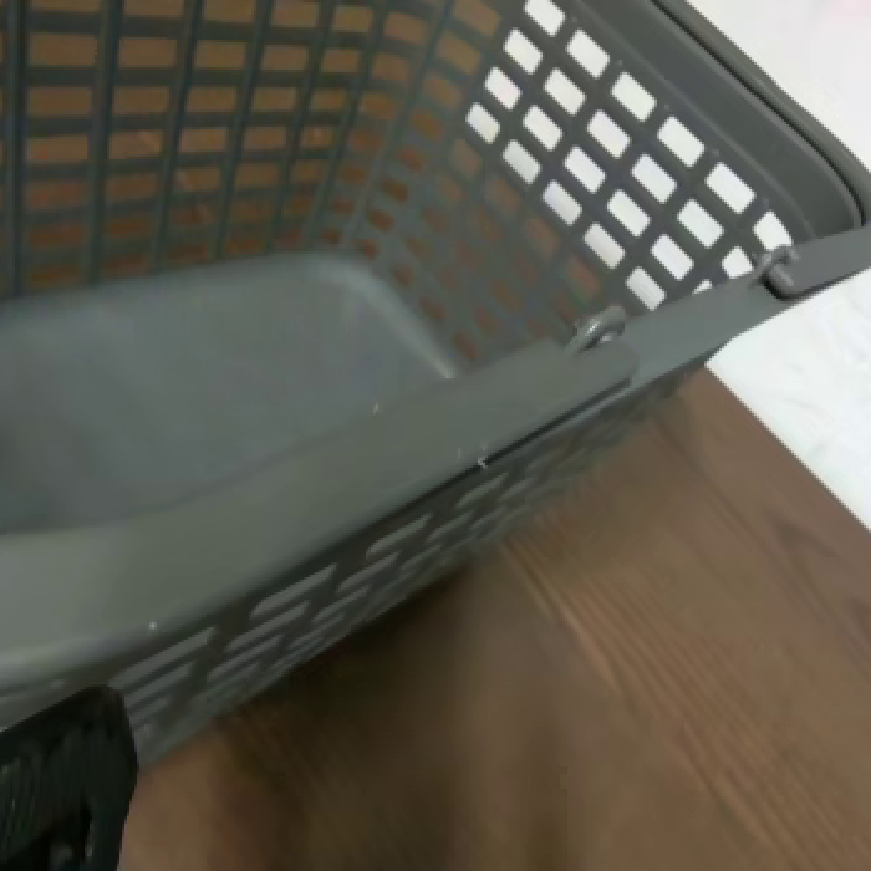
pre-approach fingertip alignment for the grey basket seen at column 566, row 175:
right: 18 mm / up: 12 mm
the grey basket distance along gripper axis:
391 mm
